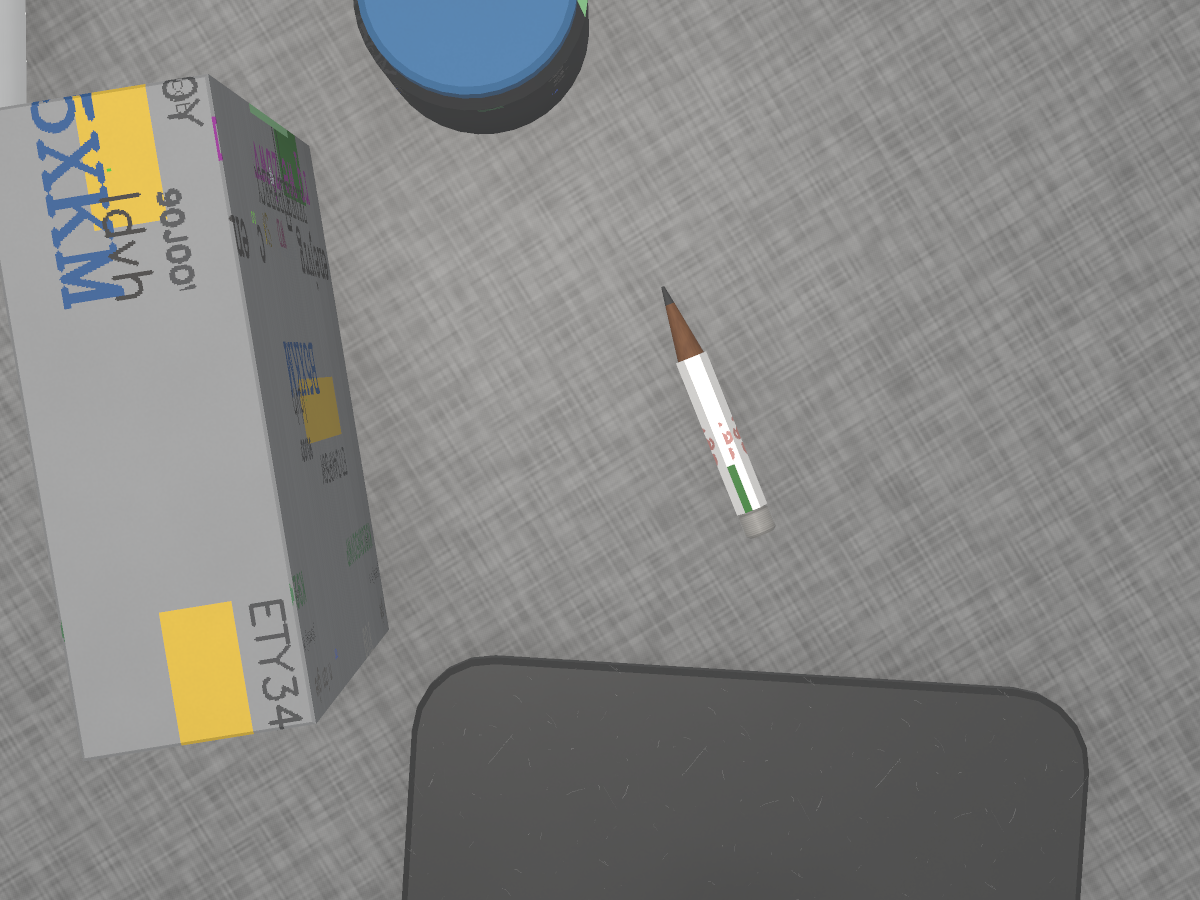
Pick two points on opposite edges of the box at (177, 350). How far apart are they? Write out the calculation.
Physical size ≈ 15.9 cm
Edges: (134, 86), (241, 735)
Apparent size = √((241 − 134)² + (735 − 86)²) = 658 px
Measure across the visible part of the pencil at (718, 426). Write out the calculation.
Physical size ≈ 8.6 cm
Edges: (663, 287), (762, 534)
Apparent size = √((762 − 663)² + (534 − 287)²) = 266 px
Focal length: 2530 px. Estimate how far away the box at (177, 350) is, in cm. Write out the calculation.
Distance from the camera = focal length × physical size / apparent size = 2530 × 15.9 / 658 = 61.1 cm
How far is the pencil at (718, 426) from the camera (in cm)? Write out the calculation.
Distance from the camera = focal length × physical size / apparent size = 2530 × 8.6 / 266 = 81.8 cm
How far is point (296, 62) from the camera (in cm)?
82.1
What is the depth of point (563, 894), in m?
0.821
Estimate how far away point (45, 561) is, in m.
0.827
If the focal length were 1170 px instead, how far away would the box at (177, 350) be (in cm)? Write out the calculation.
Distance from the camera = focal length × physical size / apparent size = 1170 × 15.9 / 658 = 28.3 cm
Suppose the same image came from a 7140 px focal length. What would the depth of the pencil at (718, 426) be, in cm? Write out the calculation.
Distance from the camera = focal length × physical size / apparent size = 7140 × 8.6 / 266 = 230.8 cm
